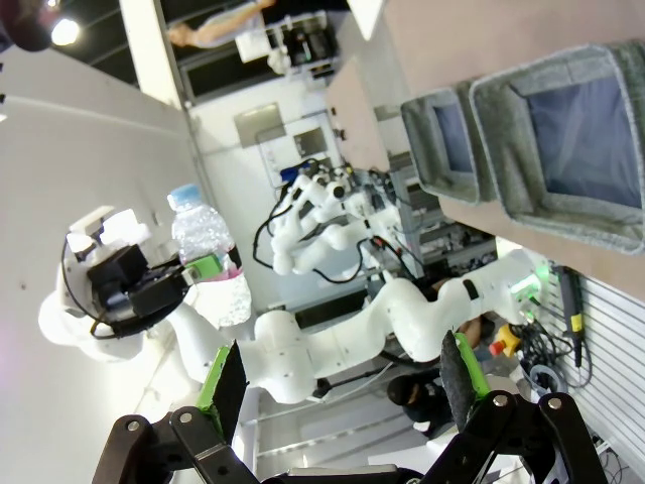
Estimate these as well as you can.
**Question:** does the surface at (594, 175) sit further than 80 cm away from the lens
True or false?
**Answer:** False

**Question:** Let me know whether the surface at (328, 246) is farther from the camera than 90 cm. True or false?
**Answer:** True

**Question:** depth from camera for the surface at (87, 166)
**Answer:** Around 232.4 cm

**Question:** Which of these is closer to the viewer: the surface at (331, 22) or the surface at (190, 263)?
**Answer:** The surface at (190, 263)

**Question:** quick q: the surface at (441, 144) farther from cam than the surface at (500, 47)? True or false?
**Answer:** True

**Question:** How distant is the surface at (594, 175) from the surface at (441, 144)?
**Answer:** Around 47.4 cm

